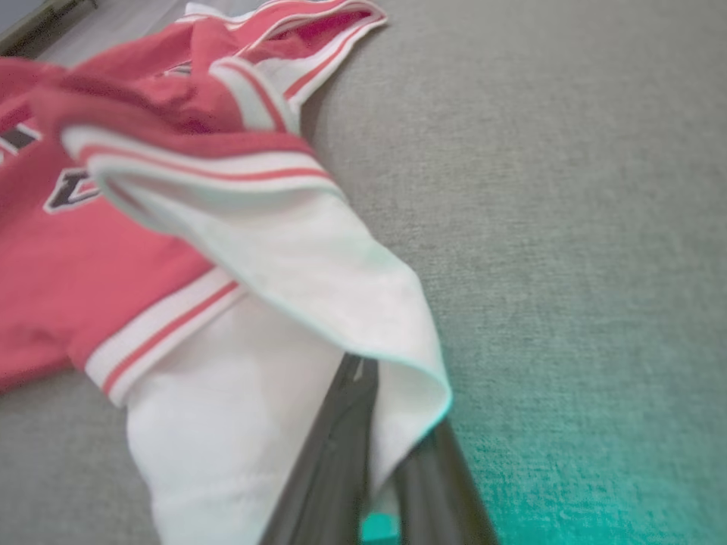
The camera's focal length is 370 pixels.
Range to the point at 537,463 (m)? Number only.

0.083

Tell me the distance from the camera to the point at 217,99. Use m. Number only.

0.109

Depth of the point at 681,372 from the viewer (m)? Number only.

0.086

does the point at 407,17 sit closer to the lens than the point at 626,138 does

no

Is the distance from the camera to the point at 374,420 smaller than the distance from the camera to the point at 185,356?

yes

